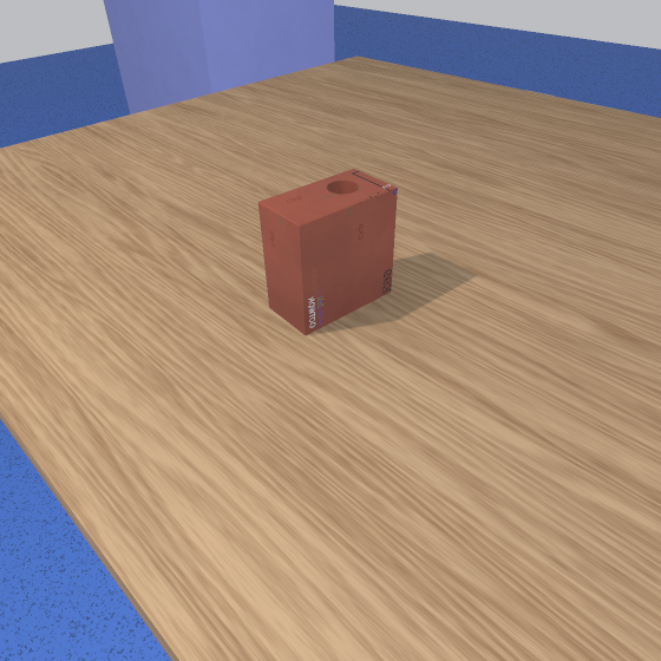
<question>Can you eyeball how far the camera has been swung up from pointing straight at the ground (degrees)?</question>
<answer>~52 deg</answer>
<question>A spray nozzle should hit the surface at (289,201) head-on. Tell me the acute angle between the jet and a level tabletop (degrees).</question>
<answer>~90 deg</answer>
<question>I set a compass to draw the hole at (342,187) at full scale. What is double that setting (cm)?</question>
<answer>~1.7 cm</answer>
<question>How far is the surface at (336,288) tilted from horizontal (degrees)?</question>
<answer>~90 deg</answer>
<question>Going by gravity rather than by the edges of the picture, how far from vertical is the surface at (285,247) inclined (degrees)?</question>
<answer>~0 deg</answer>
